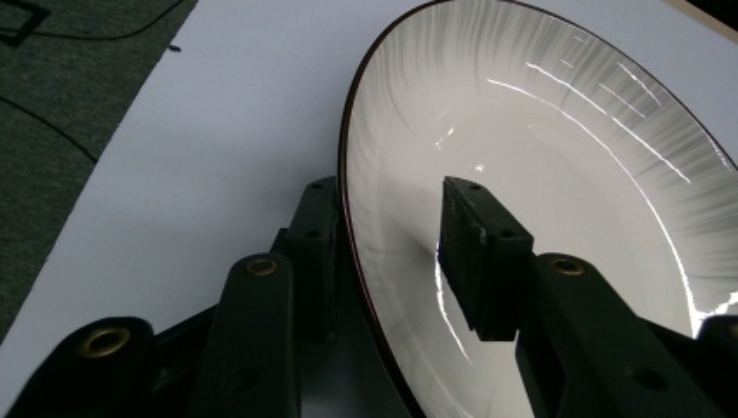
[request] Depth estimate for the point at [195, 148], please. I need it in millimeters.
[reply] It's roughly 106 mm from the lens.
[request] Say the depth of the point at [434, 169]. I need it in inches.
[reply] Looks like 5.0 in.
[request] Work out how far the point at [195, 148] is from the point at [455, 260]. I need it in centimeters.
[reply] They're about 7.7 cm apart.
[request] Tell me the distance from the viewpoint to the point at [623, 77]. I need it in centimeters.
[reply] That's 16.3 cm.
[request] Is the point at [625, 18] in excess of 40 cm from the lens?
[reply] No
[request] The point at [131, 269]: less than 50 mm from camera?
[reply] No
